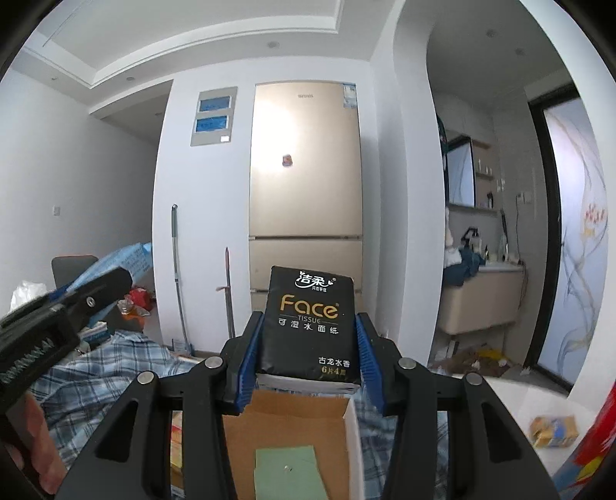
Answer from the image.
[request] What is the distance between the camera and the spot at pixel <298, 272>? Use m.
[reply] 0.127
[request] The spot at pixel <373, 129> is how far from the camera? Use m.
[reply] 1.520
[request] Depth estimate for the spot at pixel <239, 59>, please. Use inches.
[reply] 56.0
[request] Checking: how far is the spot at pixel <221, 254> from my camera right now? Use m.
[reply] 1.583
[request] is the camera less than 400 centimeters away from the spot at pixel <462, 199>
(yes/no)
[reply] yes
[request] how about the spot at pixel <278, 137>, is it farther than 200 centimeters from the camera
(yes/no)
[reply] no
